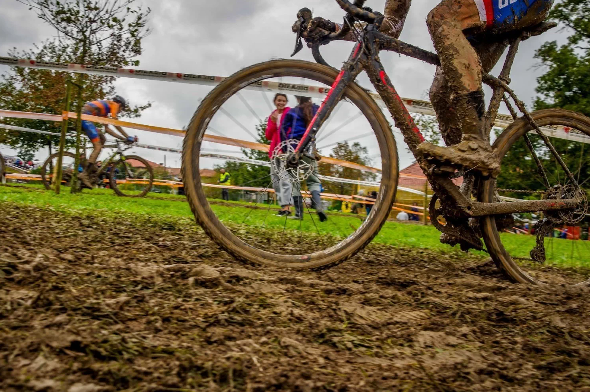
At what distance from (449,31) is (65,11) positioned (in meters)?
19.3

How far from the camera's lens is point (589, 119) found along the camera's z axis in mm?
3485

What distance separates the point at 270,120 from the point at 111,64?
17448mm

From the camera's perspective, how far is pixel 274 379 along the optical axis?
1.37m

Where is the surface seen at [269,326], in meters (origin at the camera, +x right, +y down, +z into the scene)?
(-0.10, 0.48, 1.77)

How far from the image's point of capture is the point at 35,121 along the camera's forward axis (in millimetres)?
23288

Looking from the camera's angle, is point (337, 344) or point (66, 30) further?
point (66, 30)

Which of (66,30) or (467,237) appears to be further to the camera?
(66,30)

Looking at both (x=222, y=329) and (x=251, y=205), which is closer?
(x=222, y=329)

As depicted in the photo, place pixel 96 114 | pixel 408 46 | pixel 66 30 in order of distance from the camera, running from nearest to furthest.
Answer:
pixel 408 46 < pixel 96 114 < pixel 66 30

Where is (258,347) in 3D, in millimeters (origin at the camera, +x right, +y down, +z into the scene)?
(-120, 499, 1575)

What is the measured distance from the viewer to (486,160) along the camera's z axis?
2933mm

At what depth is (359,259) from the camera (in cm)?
362

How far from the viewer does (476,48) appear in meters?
3.30

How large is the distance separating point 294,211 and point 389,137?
1.02 meters

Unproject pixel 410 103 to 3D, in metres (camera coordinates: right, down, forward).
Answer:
(1.69, -1.36, 7.01)

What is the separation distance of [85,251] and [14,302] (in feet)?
3.54

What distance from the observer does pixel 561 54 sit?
2643 cm

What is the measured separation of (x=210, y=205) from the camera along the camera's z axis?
271 centimetres

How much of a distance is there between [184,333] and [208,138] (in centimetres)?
136

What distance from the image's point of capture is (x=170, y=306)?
1847mm

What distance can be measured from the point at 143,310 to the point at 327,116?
1.59 meters

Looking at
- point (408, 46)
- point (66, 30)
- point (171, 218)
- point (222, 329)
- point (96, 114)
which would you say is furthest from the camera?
point (66, 30)
